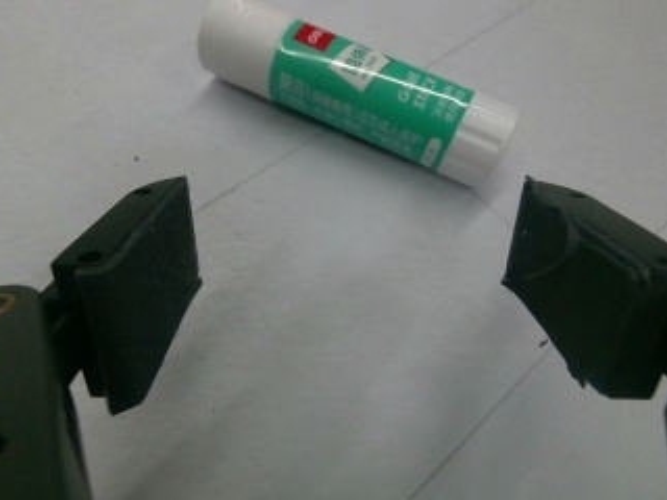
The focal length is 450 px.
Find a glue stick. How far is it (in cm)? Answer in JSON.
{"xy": [315, 71], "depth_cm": 12.8}
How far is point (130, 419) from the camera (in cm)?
10.7
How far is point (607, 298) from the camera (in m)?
0.08
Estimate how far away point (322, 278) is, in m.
0.12
